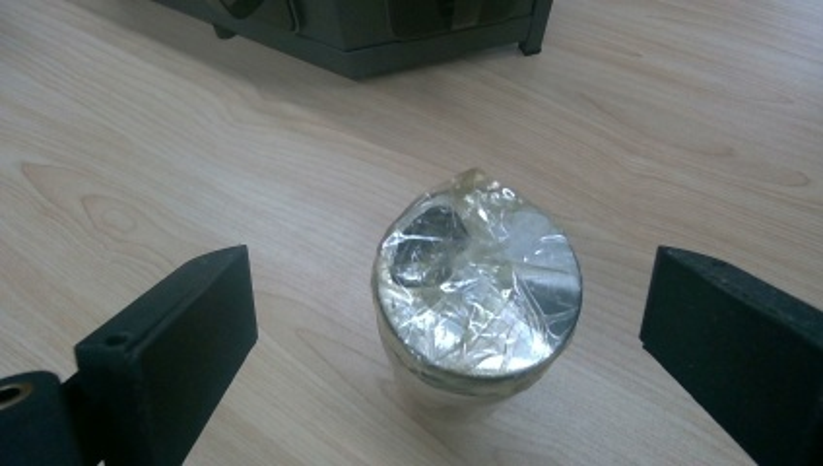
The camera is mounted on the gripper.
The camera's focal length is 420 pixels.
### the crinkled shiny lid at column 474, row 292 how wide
That'd be about 2.0 inches.

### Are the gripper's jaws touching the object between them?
No, there is a gap on both sides of it.

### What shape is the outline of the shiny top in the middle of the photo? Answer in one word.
Round

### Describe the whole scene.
A cylindrical object with a crinkled, shiny silver top stands on a pale wood-grain surface. Dark gripper jaws reach in from the left and right, with the object between them. Part of another dark object is visible at the top of the photo.

